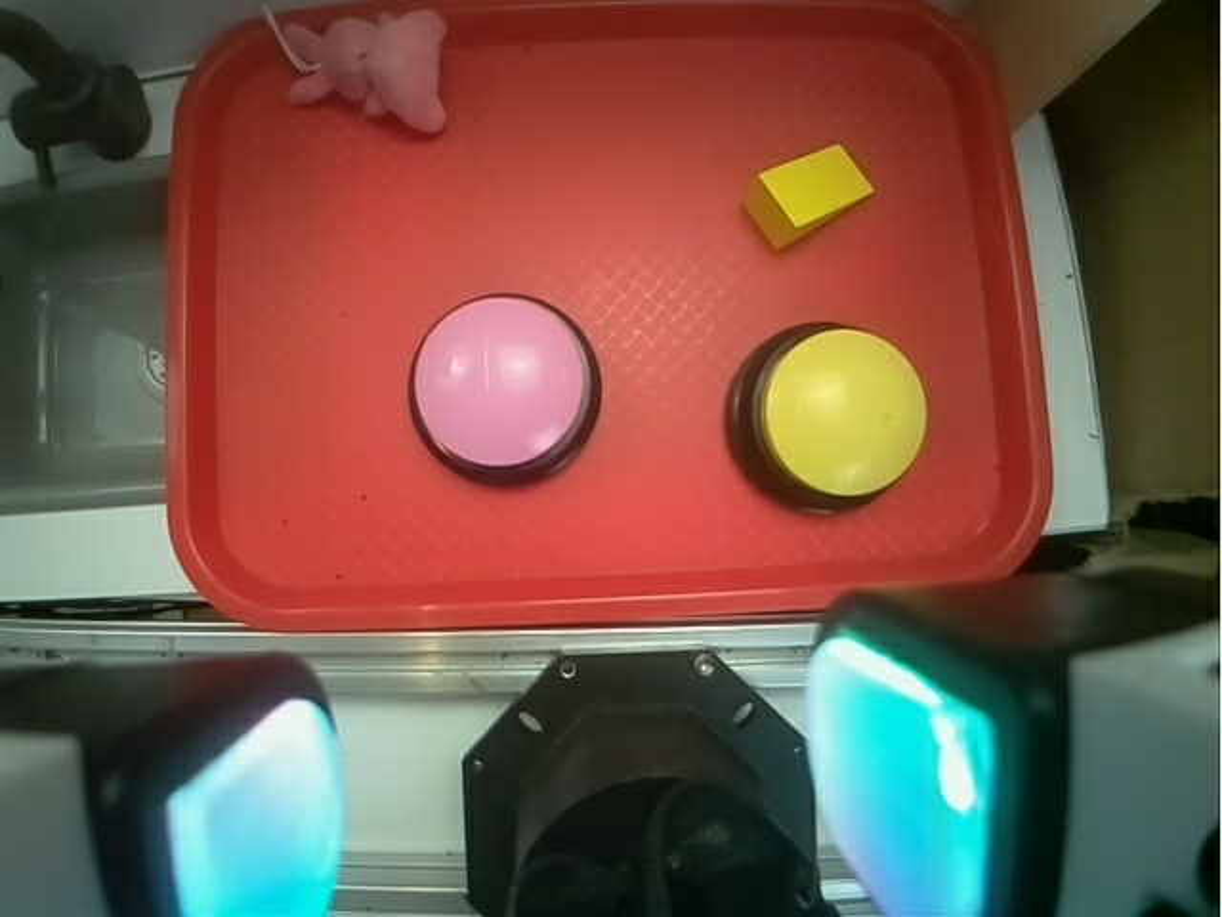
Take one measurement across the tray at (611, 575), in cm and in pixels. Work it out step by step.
True size ~ 43.2 cm
Edge pixels: (169, 320), (1033, 302)
Size in the image = sqrt((1033 - 169)**2 + (320 - 302)**2) = 864 px
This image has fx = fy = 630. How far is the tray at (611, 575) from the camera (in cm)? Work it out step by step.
Depth = focal length * true size / size in the image = 630 * 43.2 / 864 = 31.5 cm
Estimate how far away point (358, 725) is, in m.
0.31
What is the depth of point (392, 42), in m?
0.30
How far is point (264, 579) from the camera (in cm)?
31.2
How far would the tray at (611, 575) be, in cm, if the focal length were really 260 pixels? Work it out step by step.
Depth = focal length * true size / size in the image = 260 * 43.2 / 864 = 13.0 cm
